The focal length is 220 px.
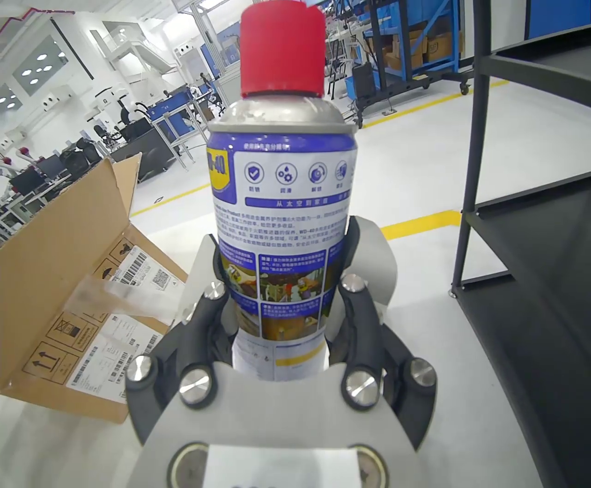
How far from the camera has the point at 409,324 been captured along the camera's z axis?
784mm

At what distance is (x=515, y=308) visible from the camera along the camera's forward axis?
0.642 meters

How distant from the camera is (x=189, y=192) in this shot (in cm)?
270.7

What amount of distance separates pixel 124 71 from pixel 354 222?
21.583 feet

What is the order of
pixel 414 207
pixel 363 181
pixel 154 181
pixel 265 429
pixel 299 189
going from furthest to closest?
pixel 154 181 → pixel 363 181 → pixel 414 207 → pixel 299 189 → pixel 265 429

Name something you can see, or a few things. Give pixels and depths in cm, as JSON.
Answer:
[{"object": "can", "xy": [282, 208], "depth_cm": 7.5}]

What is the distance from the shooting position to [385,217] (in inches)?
47.92

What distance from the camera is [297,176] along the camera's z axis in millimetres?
71

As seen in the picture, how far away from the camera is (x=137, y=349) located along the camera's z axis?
0.317m

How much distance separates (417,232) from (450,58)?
2449 millimetres

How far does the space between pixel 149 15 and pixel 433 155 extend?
6.529 metres

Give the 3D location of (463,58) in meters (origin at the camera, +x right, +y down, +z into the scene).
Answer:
(1.910, -1.927, 2.119)

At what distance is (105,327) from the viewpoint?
28.1 cm

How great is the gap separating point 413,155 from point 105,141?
4767mm

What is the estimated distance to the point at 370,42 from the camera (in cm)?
231.8

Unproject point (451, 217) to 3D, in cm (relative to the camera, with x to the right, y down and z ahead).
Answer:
(80.4, -9.6, 103.2)

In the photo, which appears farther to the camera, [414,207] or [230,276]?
[414,207]

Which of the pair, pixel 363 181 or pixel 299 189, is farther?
pixel 363 181
